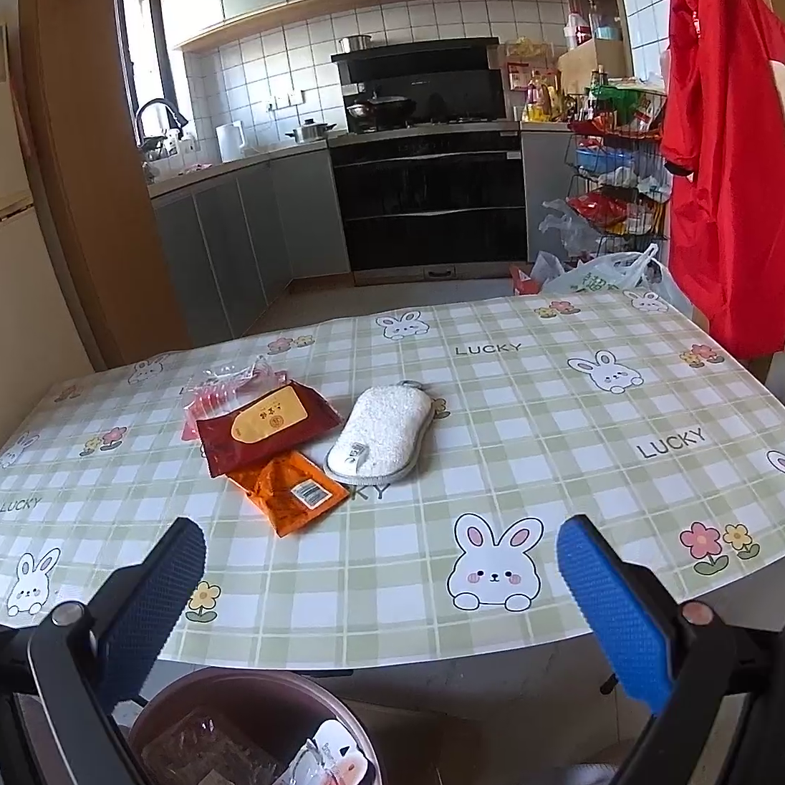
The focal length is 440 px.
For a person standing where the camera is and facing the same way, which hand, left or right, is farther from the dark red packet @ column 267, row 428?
Right.
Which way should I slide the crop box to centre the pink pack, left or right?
Left.
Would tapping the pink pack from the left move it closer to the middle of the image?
Yes.
